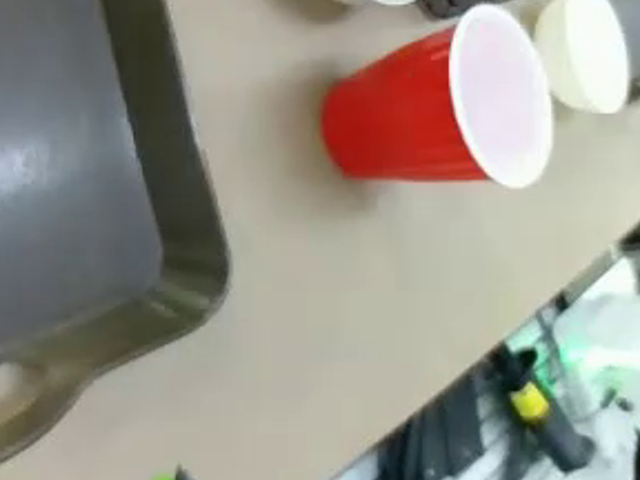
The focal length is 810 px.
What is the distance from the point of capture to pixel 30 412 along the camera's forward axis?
31.5 centimetres

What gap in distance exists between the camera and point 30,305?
34.1cm

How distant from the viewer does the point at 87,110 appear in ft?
1.20

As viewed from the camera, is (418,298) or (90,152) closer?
(90,152)

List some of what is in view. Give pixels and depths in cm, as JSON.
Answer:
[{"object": "desk", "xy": [336, 307], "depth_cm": 49.3}]

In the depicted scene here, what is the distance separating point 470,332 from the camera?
601mm

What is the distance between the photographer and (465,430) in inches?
30.46

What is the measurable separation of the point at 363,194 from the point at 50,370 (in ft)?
0.81

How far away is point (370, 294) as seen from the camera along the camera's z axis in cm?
51.4

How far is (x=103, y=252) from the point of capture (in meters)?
0.37

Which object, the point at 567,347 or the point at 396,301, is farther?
the point at 567,347

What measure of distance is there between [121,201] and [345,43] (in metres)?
0.20

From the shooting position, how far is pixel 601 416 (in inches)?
37.80

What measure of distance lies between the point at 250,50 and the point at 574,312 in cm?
65.8

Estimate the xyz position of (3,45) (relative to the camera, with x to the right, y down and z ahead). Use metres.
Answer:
(-0.143, -0.085, 0.336)

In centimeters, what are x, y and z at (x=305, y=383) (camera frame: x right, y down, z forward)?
(-0.9, 8.5, 47.2)

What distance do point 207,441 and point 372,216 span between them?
0.600 ft

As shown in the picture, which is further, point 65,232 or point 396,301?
point 396,301
